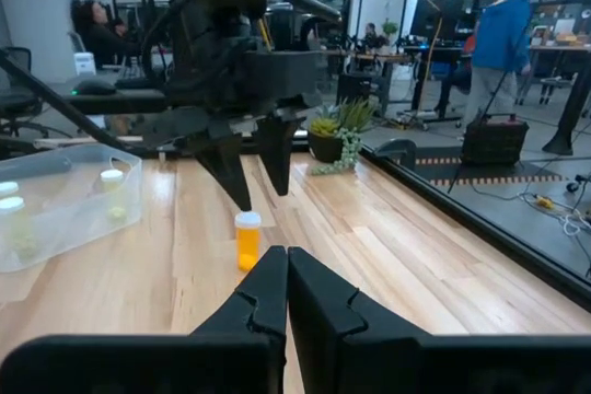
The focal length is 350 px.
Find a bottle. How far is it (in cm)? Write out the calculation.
Pixel: (113, 175)
Edges: (111, 170), (121, 218)
Apparent span = sqrt((121 - 111)^2 + (218 - 170)^2) = 49 px
Real span: about 6.4 cm
Depth = focal length * real span / apparent span = 350 * 6.4 / 49 = 45.7 cm
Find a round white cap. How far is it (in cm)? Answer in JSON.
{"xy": [247, 220], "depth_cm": 36.0}
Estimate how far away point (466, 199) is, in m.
2.61
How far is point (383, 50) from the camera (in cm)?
449.1
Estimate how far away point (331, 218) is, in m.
0.50
